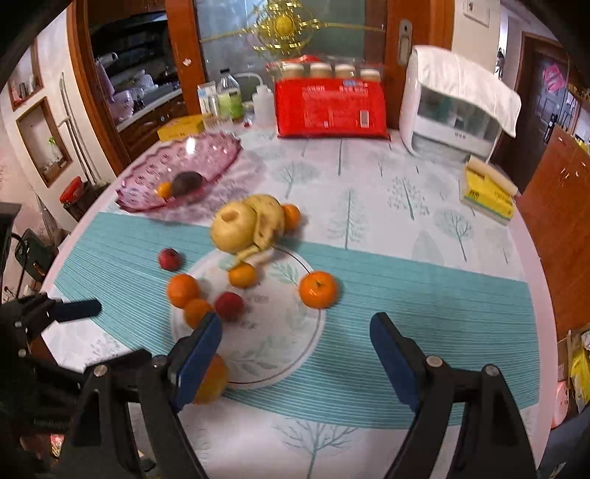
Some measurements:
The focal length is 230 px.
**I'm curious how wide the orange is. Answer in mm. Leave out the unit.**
48

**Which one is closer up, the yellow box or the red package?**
red package

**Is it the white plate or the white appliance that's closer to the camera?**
white plate

